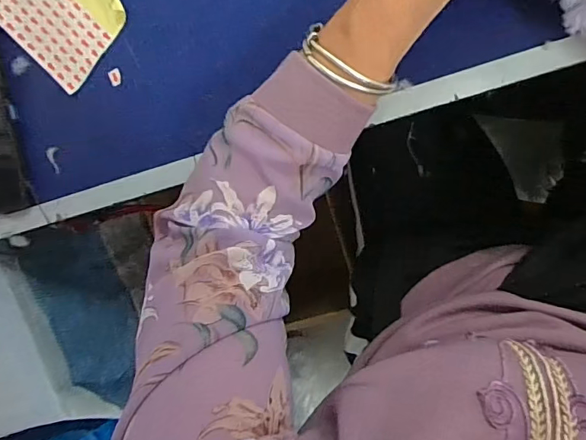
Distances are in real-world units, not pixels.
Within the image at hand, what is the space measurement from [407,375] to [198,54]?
292 millimetres

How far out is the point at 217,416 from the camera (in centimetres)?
23.8

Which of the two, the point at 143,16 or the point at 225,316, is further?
the point at 143,16

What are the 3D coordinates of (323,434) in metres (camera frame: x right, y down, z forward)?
(0.018, 0.114, 0.250)

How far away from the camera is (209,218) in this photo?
323 millimetres

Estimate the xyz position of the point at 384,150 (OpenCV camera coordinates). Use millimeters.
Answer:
(111, -82, 546)

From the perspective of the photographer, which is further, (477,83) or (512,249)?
(512,249)

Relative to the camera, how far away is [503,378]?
26.0cm

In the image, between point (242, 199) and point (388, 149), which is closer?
point (242, 199)

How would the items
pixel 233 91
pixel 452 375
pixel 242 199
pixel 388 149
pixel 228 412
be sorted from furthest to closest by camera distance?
pixel 388 149 → pixel 233 91 → pixel 242 199 → pixel 452 375 → pixel 228 412

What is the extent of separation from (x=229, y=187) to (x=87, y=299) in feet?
1.145

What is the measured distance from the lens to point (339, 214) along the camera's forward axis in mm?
632

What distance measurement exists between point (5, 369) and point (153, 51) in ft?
1.223

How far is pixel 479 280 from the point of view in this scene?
0.405 metres

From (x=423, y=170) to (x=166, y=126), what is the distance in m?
0.277

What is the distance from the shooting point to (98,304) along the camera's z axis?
0.600m

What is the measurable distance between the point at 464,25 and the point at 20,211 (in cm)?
40.7

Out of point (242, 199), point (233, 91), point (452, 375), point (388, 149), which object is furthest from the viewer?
point (388, 149)

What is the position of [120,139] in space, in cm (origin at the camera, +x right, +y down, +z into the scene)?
(-14.6, -7.0, 42.8)

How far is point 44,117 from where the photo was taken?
1.440 feet

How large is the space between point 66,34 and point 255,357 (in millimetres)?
328

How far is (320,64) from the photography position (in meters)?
0.297

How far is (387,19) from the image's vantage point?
10.81 inches
